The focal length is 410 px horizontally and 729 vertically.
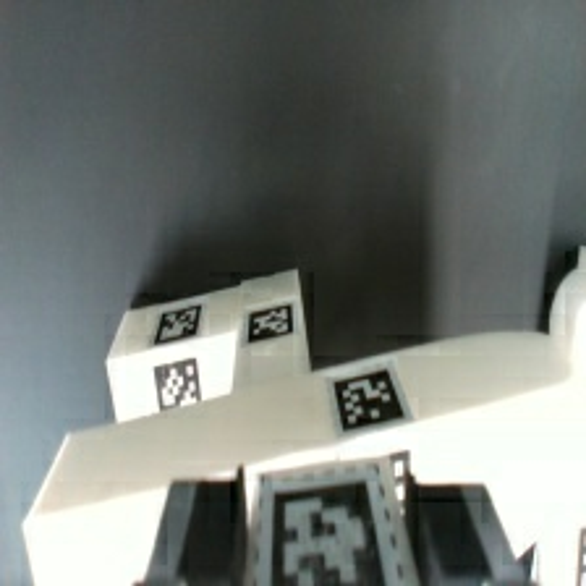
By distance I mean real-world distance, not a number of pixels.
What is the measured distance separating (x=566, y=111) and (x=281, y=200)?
0.15 metres

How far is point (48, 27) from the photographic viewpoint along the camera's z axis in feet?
0.65

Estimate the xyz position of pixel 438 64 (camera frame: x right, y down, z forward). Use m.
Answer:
(0.071, -0.064, 0.210)

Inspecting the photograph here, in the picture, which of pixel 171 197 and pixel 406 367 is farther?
pixel 171 197

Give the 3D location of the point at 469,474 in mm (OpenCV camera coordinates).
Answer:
(61, 37, 146)

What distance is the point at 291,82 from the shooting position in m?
0.21

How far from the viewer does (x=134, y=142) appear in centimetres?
21.0

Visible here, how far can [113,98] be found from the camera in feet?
0.67

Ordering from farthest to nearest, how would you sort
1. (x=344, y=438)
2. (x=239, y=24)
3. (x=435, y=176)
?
(x=435, y=176)
(x=239, y=24)
(x=344, y=438)

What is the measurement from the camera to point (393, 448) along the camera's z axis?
14.3cm

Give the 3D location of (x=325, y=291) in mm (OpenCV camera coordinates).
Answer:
(16, 1, 231)

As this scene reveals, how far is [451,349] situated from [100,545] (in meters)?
0.13

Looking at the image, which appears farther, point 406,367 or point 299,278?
point 299,278

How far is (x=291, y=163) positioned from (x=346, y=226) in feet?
0.12

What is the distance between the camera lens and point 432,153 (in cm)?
21.9

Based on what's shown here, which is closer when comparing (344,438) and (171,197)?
(344,438)

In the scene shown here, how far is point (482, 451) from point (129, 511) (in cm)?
12.0

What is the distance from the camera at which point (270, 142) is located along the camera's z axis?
8.40 inches

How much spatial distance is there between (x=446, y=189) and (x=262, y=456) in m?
0.14

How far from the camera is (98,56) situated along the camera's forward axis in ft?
0.66

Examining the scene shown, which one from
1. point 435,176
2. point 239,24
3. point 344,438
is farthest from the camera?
point 435,176

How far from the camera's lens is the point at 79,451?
151mm

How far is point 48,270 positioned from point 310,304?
5.50 inches
